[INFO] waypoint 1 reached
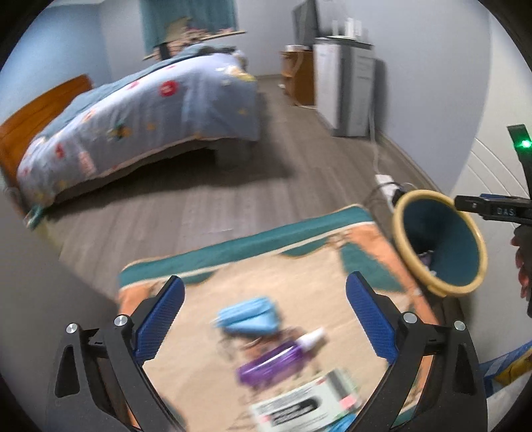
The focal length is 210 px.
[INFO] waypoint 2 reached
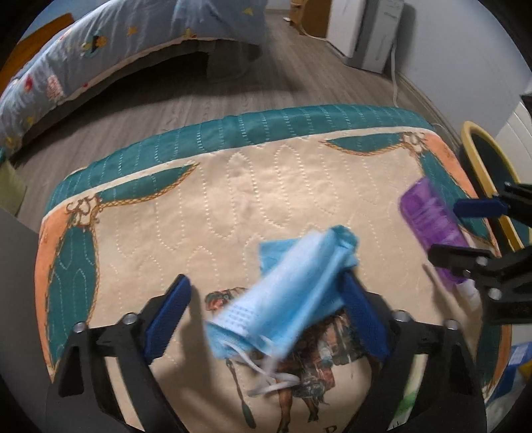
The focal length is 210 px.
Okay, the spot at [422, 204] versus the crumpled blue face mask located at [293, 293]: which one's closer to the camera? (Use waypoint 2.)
crumpled blue face mask located at [293, 293]

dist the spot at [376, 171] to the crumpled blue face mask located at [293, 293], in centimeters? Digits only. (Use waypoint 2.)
12.6

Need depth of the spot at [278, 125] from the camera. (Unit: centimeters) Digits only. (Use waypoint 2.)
15.9

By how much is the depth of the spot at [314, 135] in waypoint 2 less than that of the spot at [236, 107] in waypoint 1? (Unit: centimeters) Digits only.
53.9

